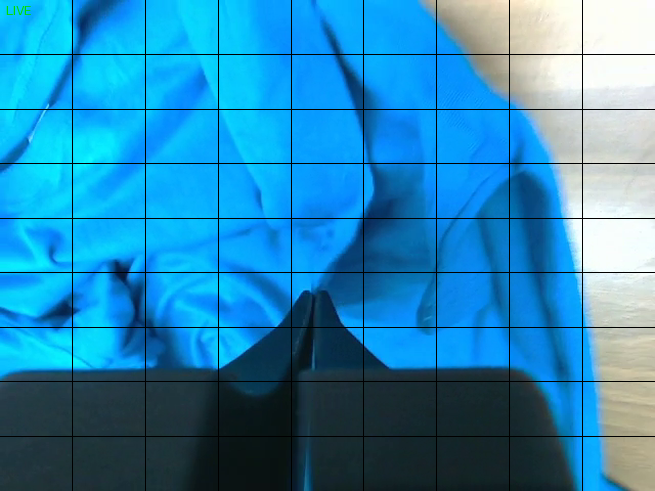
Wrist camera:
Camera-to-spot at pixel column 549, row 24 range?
12.9 cm.
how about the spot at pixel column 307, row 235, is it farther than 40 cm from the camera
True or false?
False.
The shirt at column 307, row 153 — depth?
15.6 cm.
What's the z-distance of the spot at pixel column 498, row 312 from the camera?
16.5 cm.
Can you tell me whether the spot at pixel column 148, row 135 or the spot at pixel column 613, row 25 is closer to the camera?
The spot at pixel column 613, row 25.
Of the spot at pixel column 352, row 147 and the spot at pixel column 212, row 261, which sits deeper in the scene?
The spot at pixel column 212, row 261.
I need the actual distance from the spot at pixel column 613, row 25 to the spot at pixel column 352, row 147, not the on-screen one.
9.0 cm.
